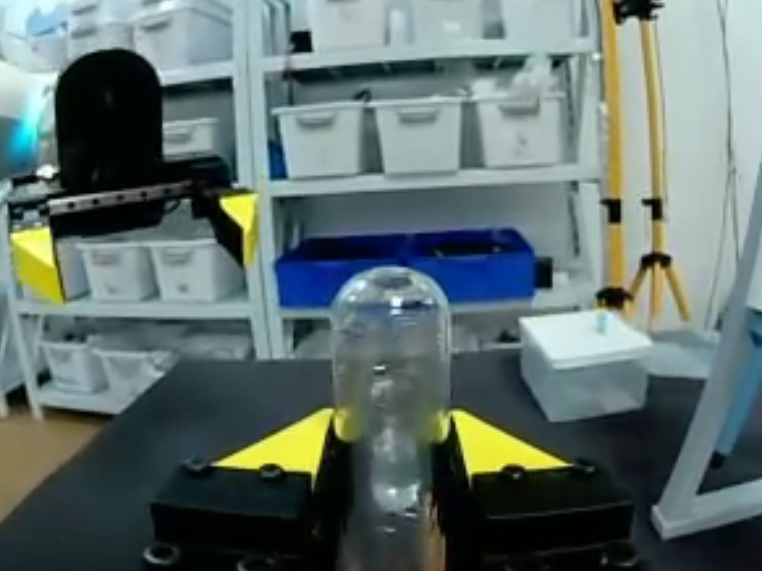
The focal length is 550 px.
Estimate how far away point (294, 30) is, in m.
2.199
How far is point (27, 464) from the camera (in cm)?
157.6
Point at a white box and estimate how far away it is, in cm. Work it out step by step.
Pixel: (417, 127)
Opposite edges: (379, 138), (458, 133)
Size in pixels = sqrt((458 - 379)^2 + (138 - 133)^2) = 79 px
Actual size ≈ 24.4 cm
Depth = focal length * actual size / size in pixels = 550 * 24.4 / 79 = 169.9 cm
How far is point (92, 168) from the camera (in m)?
0.293
